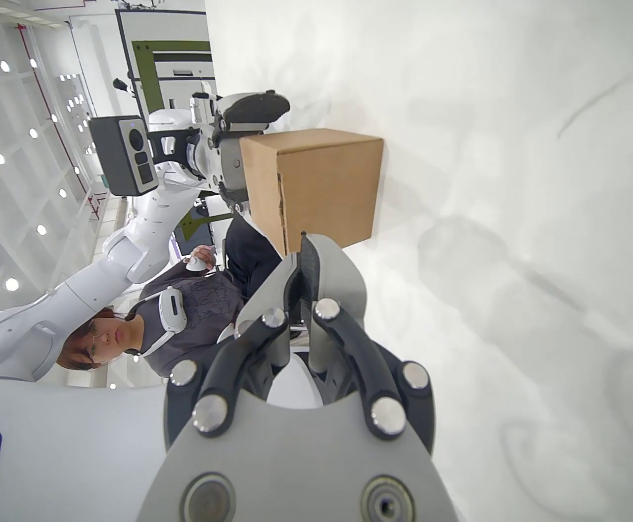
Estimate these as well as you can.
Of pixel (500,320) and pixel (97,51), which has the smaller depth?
Going with pixel (500,320).

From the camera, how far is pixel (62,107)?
4909 millimeters from the camera.

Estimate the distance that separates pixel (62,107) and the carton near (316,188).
Close to 8089 millimeters.

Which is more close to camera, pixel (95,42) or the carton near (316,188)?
I'd say the carton near (316,188).

